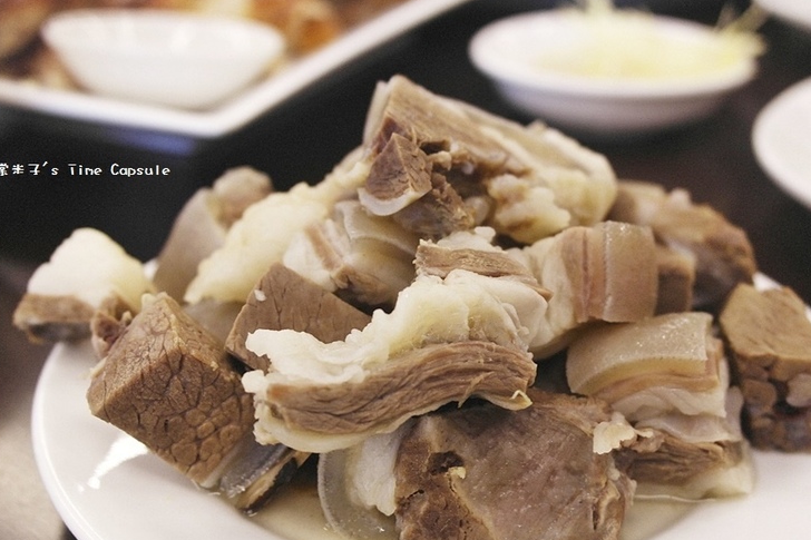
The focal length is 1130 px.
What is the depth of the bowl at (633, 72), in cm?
43.9
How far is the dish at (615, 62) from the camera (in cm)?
43.9
